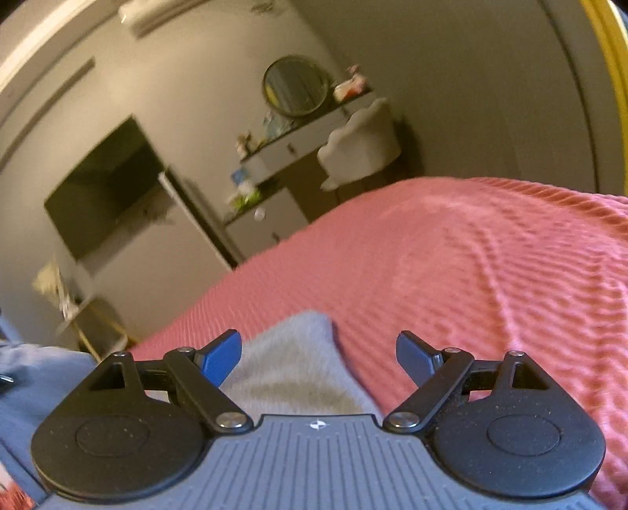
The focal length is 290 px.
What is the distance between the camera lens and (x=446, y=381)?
7.2cm

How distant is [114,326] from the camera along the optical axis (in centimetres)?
207.3

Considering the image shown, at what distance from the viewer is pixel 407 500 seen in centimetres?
3.5

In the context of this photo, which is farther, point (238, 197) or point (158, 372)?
point (238, 197)

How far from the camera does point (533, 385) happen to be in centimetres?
6.6

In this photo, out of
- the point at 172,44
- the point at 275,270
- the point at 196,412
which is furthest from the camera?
the point at 172,44

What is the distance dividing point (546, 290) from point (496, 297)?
5.3 cm

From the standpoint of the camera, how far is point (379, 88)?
157.9 cm

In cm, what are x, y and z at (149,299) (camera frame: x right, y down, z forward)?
(-136.5, 27.8, 211.2)

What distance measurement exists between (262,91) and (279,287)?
182.1cm

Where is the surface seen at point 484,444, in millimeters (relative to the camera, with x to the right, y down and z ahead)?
(34, 36, 44)

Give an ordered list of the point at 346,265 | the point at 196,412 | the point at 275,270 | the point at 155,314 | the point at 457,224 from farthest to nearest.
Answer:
1. the point at 155,314
2. the point at 275,270
3. the point at 346,265
4. the point at 457,224
5. the point at 196,412

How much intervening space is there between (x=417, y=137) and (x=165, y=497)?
5.986 feet

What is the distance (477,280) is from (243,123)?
1964 mm

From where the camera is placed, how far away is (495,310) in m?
0.232

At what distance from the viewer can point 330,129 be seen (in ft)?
5.300

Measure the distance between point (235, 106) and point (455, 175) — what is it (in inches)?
59.21

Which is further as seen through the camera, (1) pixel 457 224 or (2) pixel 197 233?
(2) pixel 197 233

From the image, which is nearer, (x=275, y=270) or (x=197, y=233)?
(x=275, y=270)

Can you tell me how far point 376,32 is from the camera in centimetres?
119.6

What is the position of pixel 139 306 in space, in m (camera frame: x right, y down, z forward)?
(-1.472, 0.337, 2.105)

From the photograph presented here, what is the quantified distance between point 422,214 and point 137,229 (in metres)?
2.152

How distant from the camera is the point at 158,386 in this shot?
81 mm
